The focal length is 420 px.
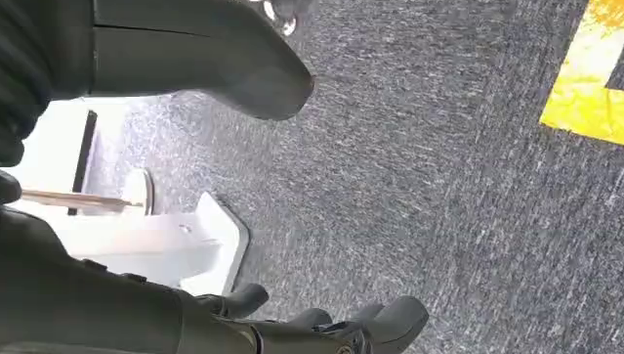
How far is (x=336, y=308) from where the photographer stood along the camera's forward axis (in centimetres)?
81.7

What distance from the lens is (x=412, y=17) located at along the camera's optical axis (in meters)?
0.768

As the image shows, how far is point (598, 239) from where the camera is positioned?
509 millimetres

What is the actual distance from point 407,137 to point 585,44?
28.7cm

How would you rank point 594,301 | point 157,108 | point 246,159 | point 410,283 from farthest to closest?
point 157,108 > point 246,159 > point 410,283 > point 594,301

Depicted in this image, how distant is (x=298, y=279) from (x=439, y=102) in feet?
1.543

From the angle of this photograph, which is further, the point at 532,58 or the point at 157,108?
the point at 157,108

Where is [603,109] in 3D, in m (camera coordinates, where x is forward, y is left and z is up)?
(0.525, -0.362, 0.084)

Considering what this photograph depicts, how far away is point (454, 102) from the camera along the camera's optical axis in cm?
68.4

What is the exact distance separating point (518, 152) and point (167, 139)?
1.234 metres

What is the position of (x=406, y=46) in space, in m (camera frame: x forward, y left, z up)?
(0.770, -0.170, 0.233)

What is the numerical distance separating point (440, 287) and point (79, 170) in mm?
2200

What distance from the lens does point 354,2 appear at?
0.883 metres

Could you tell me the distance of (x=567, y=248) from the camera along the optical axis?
53.3 cm

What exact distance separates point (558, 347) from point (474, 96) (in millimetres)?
374

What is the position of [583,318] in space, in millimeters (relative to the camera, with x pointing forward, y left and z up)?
(509, -336, -175)

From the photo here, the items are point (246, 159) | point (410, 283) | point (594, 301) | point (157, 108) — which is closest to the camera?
point (594, 301)

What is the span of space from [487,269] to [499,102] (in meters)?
0.246

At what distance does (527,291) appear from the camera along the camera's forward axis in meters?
0.561

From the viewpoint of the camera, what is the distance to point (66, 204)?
5.075 feet

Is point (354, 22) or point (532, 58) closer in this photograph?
point (532, 58)

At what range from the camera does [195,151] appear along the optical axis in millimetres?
1338

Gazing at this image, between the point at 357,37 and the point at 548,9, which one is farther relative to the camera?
the point at 357,37
